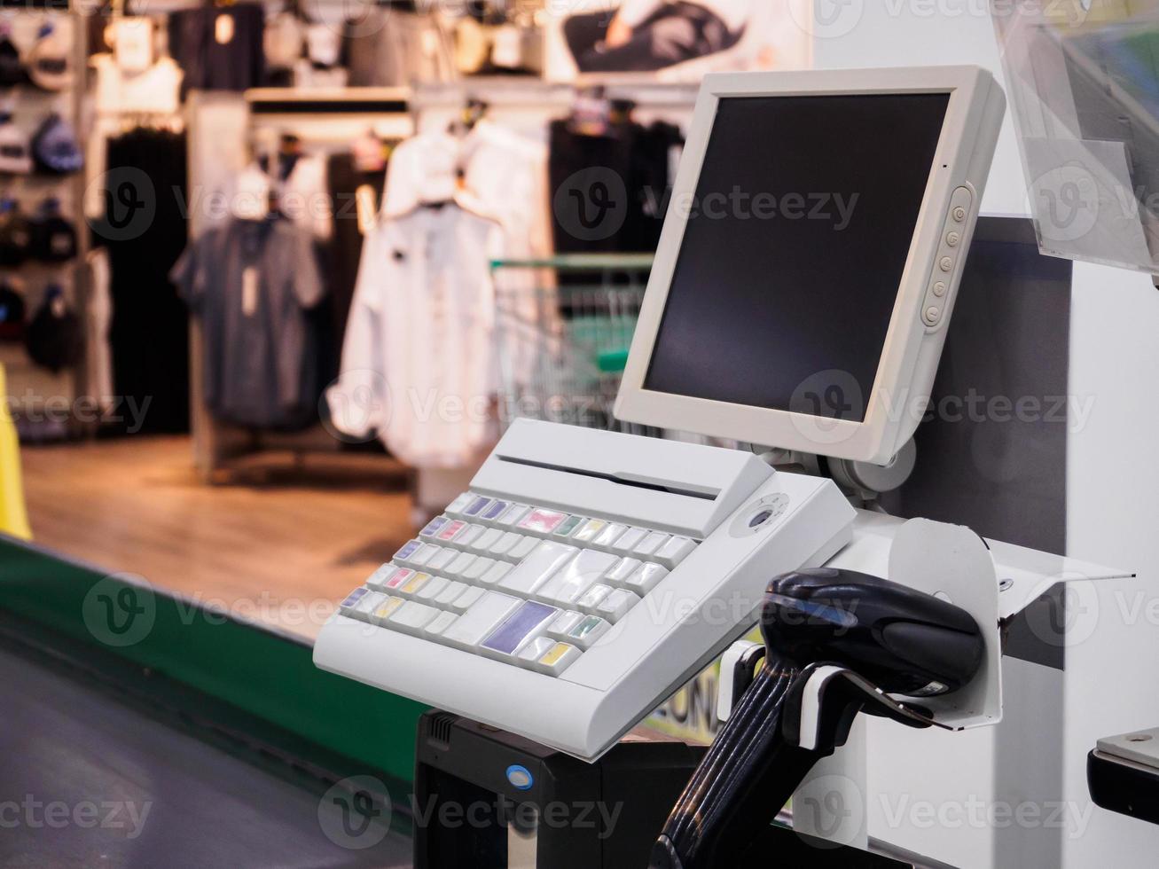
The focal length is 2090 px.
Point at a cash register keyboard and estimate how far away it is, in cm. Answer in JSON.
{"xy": [583, 583], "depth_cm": 124.4}
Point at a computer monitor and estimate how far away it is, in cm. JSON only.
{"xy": [814, 257], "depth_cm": 138.3}
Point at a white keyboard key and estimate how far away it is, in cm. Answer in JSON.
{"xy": [481, 620], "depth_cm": 125.7}
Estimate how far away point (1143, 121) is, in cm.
114.5
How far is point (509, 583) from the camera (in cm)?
127.2
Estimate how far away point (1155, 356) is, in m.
1.440
